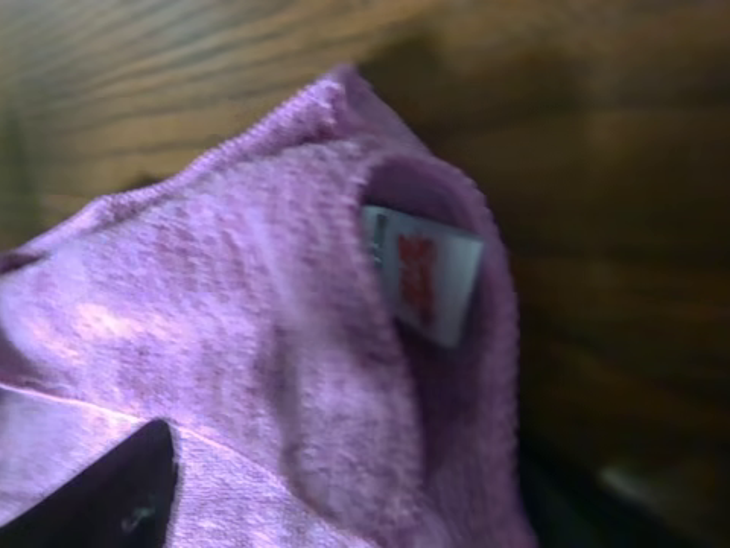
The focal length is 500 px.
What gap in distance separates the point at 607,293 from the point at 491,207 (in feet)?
0.081

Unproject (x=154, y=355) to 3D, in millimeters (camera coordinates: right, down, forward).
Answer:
(-56, 22, 127)

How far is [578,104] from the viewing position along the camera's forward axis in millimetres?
87

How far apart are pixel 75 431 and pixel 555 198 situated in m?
0.180

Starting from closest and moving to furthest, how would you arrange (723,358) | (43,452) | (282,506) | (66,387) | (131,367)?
(723,358)
(282,506)
(131,367)
(66,387)
(43,452)

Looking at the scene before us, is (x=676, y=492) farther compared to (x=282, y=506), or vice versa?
(x=282, y=506)

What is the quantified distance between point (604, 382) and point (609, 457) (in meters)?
0.013

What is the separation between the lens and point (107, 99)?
0.168 meters

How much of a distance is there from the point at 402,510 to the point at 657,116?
0.074 m

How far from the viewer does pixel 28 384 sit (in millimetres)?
171

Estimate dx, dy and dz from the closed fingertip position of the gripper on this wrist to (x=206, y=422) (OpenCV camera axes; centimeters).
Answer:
(-3.0, 0.2, 2.2)

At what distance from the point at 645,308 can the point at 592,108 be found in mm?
34

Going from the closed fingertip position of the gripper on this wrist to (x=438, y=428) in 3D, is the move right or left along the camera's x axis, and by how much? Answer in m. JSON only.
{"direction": "right", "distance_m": 0.021}

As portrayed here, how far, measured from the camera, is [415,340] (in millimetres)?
86

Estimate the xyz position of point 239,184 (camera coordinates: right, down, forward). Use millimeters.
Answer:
(-25, -18, 97)

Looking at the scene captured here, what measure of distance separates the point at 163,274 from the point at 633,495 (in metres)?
0.104

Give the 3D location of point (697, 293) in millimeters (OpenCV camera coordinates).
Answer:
(51, 3, 80)

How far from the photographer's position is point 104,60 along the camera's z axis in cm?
16.8

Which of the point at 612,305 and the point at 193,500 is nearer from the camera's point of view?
the point at 612,305

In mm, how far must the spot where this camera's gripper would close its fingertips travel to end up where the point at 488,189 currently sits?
60

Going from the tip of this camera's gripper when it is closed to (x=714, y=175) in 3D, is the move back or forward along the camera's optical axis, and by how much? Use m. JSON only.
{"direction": "back", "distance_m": 0.017}

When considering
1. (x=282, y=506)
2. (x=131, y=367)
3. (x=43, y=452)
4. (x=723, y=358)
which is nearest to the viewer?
(x=723, y=358)

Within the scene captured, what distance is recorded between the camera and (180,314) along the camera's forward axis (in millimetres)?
116

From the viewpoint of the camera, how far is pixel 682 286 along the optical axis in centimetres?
8.1

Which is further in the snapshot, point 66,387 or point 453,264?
point 66,387

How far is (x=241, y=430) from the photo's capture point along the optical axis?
0.108m

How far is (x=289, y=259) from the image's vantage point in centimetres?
8.8
